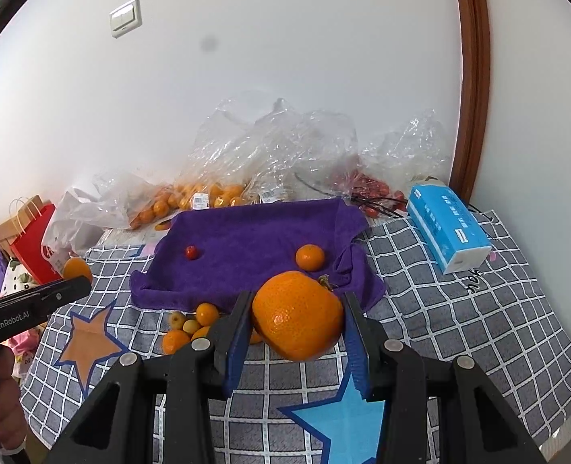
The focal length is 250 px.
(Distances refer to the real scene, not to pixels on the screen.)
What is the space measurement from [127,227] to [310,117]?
420mm

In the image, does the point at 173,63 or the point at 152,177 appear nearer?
the point at 173,63

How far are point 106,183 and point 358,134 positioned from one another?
555mm

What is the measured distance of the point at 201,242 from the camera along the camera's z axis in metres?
0.448

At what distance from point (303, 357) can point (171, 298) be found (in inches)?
11.46

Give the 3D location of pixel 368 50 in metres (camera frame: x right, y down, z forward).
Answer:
(0.168, -0.383, 0.397)

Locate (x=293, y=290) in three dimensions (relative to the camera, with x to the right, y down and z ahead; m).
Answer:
(0.003, 0.024, 0.102)

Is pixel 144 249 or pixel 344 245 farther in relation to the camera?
pixel 144 249

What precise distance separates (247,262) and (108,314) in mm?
269

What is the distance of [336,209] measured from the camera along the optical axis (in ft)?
1.430

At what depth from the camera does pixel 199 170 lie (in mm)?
512

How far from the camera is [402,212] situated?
1.483ft

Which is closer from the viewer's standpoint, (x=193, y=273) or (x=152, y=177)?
(x=193, y=273)

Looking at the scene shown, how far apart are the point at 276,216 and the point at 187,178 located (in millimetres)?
237

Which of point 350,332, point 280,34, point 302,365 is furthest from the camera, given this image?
point 280,34

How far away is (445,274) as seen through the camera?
0.314m

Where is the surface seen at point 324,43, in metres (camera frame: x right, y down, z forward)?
(0.075, -0.387, 0.397)

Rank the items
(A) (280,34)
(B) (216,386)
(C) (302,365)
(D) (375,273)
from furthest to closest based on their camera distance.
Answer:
(A) (280,34)
(D) (375,273)
(C) (302,365)
(B) (216,386)

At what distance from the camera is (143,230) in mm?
513

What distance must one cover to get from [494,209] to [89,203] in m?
0.886

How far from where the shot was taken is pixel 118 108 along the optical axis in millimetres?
468

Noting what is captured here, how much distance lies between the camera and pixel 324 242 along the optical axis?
16.07 inches

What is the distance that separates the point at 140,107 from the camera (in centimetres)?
47.6
